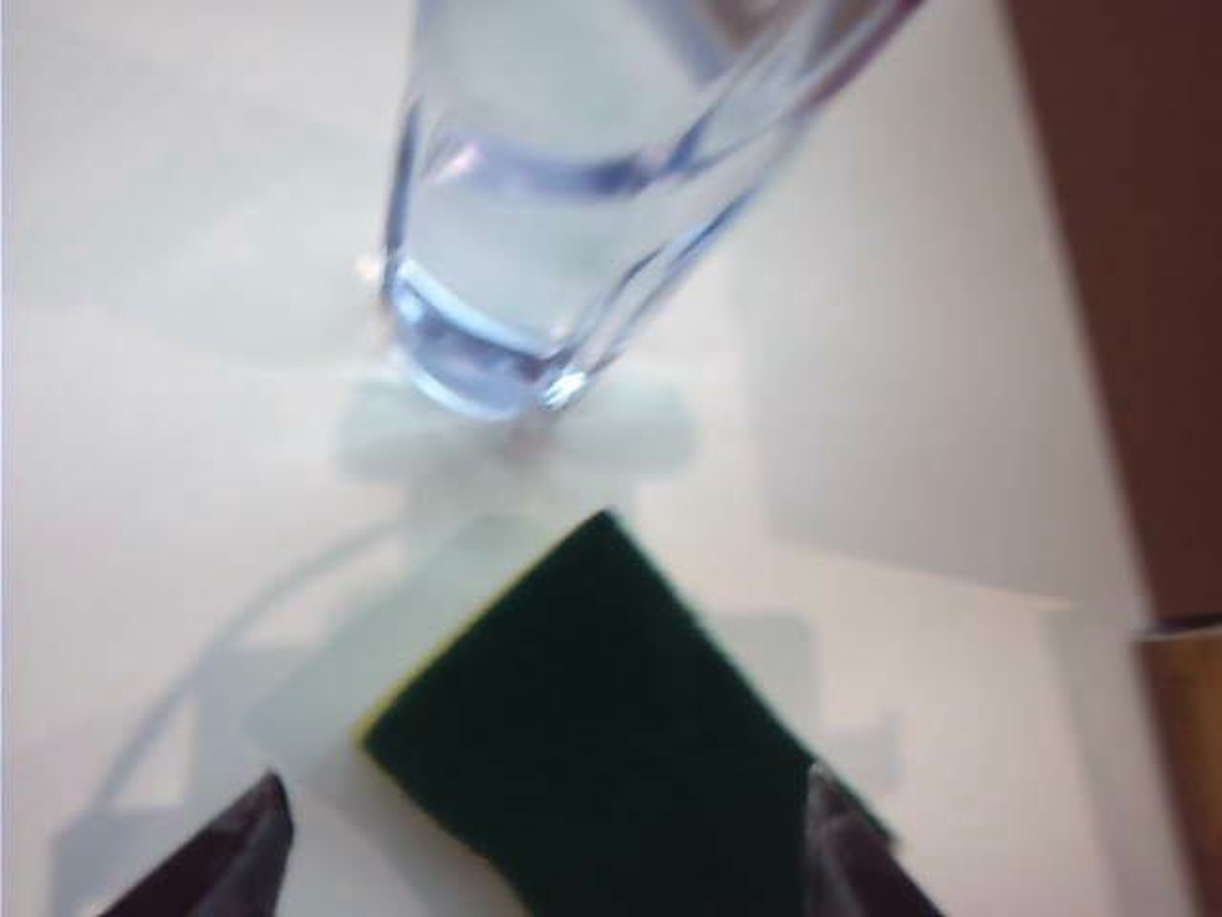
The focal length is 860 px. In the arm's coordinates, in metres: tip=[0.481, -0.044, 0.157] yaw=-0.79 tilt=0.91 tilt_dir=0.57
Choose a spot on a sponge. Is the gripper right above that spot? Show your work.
Sponge: pixel (583, 736)
Spot straight below the gripper: (453, 803)
Error right in the picture ≈ 0.026 m
Error up in the picture ≈ 0.015 m
Picture right, in the arm's axes = (cos(yaw), sin(yaw)) = (cos(-0.79), sin(-0.79)) = (0.704, -0.710)
Picture up, in the arm's axes = (-sin(yaw), cos(yaw)) = (0.710, 0.704)
Move = error right × picture right + error up × picture up = 0.026 × (0.704, -0.710) + 0.015 × (0.710, 0.704) = (0.029, -0.008) m
Goal = tip + move = (0.481, -0.044) + (0.029, -0.008) = (0.510, -0.052) m
Length of the move = √(0.029² + (-0.008)²) = 0.030 m
Lined up (within 0.02 m)? 0.030 ≥ 0.02, so no
